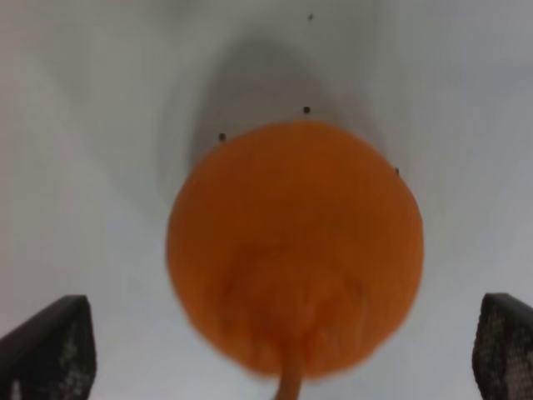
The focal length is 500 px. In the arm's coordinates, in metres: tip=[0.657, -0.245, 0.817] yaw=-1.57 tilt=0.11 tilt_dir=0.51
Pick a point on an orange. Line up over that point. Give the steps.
Orange: at (295, 245)
Where the gripper would land: (284, 307)
Offset right in the image ≈ 0.003 m
Offset up in the image ≈ 0.013 m
Image right, in the arm's axes = (cos(yaw), sin(yaw)) = (cos(-1.57), sin(-1.57)) = (0.001, -1.000)
Image up, in the arm's axes = (-sin(yaw), cos(yaw)) = (1.000, 0.001)
Move = offset right * image right + offset up * image up = 0.003 * (0.001, -1.000) + 0.013 * (1.000, 0.001) = (0.013, -0.003) m
New position = tip + move = (0.657, -0.245) + (0.013, -0.003) = (0.670, -0.248) m
Distance to move = sqrt(0.013^2 + (-0.003)^2) = 0.013 m
Lined up to begin with (within 0.02 m)? 0.013 < 0.02, so yes
